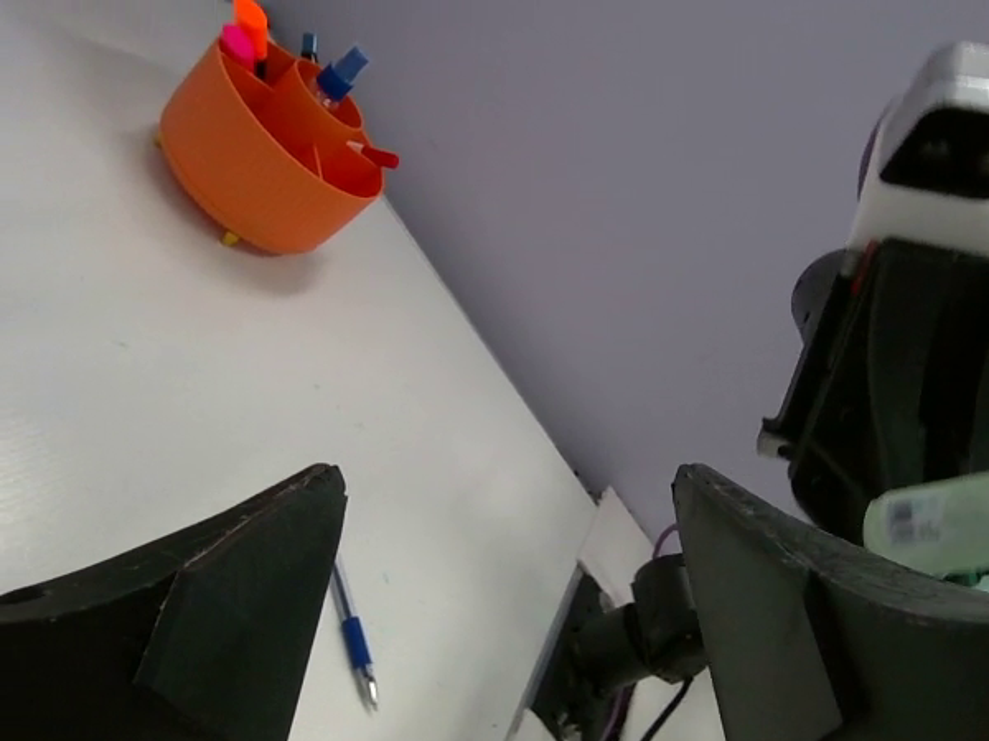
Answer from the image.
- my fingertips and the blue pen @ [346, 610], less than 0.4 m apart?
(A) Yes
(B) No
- A
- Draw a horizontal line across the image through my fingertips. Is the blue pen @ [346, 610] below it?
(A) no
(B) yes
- B
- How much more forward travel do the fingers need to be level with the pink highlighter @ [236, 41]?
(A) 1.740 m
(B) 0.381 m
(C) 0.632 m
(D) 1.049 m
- B
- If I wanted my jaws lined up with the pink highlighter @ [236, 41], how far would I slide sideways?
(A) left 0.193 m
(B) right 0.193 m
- A
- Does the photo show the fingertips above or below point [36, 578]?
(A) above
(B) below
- A
